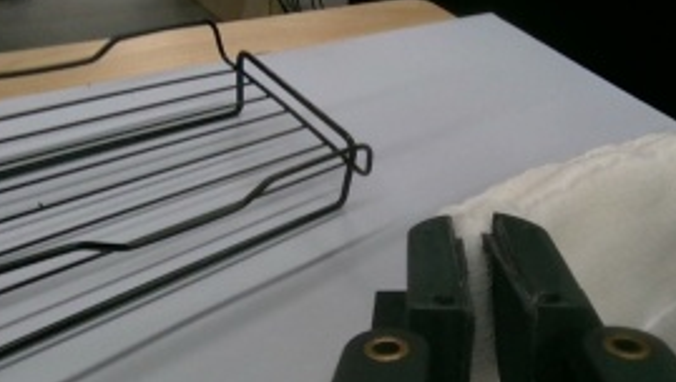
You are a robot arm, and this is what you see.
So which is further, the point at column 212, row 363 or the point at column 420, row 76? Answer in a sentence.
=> The point at column 420, row 76 is the farther one.
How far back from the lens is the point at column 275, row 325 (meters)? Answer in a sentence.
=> The camera is 0.244 meters from the point at column 275, row 325.
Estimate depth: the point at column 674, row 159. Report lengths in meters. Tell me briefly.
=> Looks like 0.126 meters.
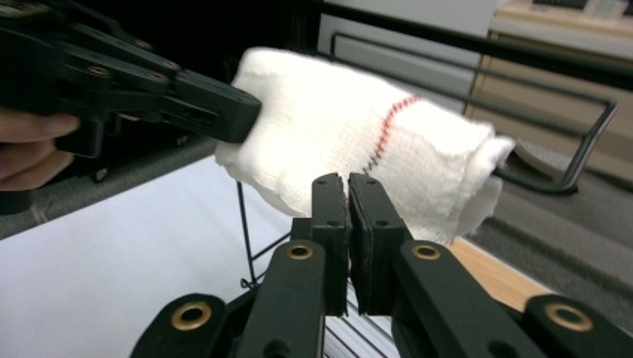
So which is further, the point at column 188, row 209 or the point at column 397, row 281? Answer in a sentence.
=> The point at column 188, row 209 is the farther one.
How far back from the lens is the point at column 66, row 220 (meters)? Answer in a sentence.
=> The camera is 0.440 meters from the point at column 66, row 220.
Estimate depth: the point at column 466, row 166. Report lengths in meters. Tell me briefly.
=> Looks like 0.109 meters.
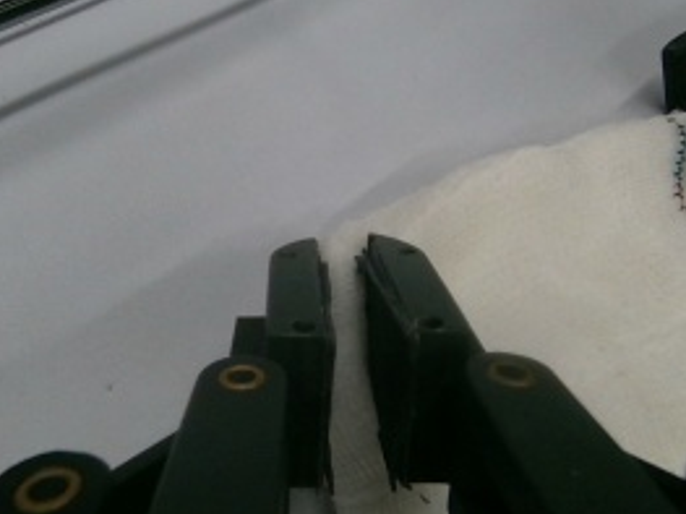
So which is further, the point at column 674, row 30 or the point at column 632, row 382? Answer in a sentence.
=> The point at column 674, row 30 is the farther one.
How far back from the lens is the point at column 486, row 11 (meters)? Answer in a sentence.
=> The camera is 0.178 meters from the point at column 486, row 11.
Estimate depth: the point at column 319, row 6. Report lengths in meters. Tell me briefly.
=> Looks like 0.161 meters.
